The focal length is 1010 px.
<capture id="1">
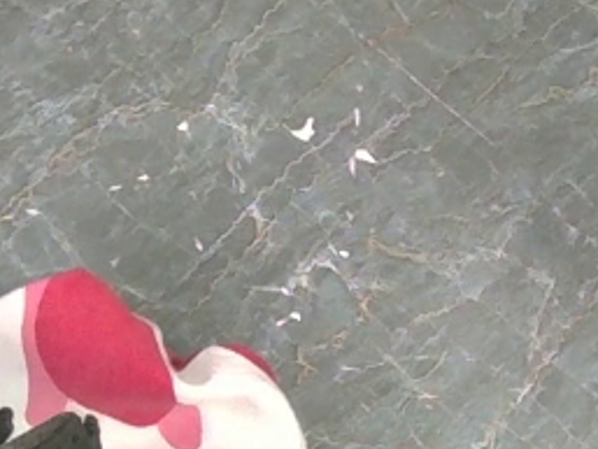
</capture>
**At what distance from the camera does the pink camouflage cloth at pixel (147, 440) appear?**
Approximately 11.9 inches.

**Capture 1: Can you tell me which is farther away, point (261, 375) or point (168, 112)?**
That would be point (168, 112).

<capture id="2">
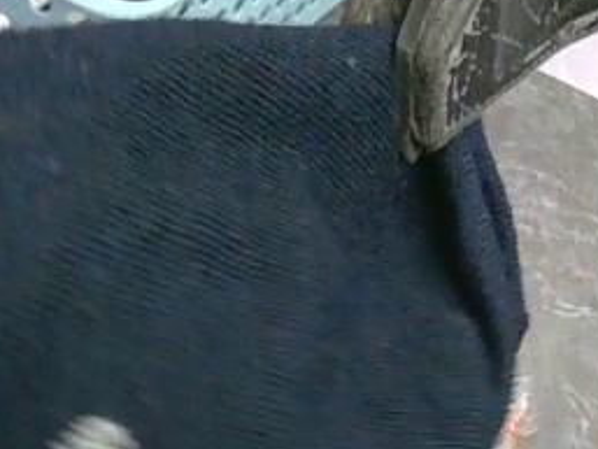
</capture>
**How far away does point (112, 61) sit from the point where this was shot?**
It's roughly 3.4 inches from the lens.

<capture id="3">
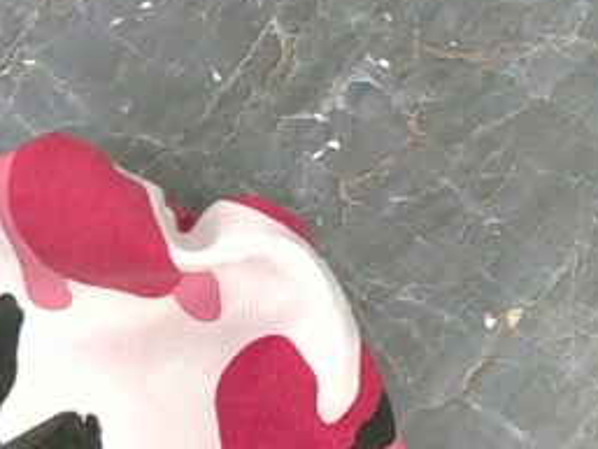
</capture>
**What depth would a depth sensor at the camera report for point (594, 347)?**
The camera is 12.1 inches from point (594, 347).

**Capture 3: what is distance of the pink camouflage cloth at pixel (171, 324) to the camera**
I'd say 11.0 inches.

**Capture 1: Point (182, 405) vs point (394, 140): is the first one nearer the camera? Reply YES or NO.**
YES

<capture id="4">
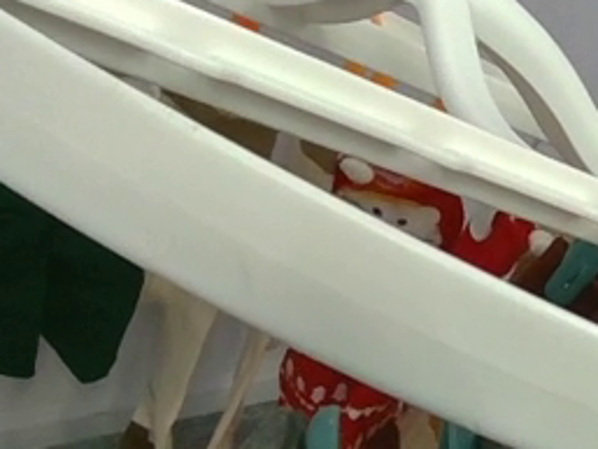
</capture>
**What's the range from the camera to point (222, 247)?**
Approximately 4.4 inches.

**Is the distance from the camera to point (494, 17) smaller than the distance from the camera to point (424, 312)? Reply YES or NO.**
NO

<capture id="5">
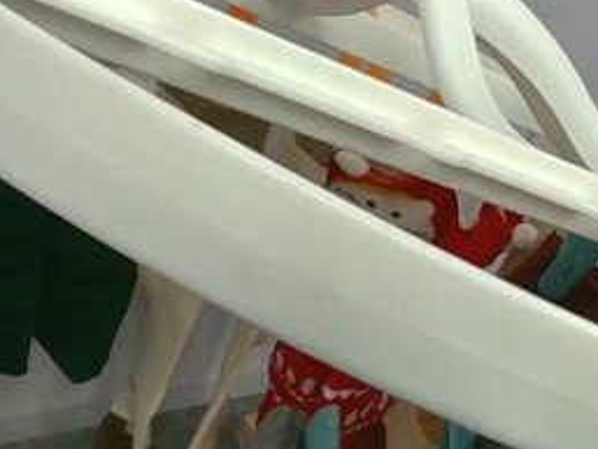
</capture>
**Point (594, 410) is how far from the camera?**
Looks like 4.3 inches.

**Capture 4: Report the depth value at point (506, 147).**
Around 9.0 inches.

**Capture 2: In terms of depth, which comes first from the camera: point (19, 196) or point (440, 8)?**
The nearer one is point (19, 196).

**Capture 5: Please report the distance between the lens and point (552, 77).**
Roughly 12.4 inches.

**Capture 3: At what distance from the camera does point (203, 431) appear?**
The camera is 10.8 inches from point (203, 431).

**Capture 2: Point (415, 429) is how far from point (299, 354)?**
roughly 0.6 inches

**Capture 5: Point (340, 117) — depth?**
8.1 inches from the camera.

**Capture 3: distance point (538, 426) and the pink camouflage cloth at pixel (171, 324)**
They're about 4.6 inches apart.

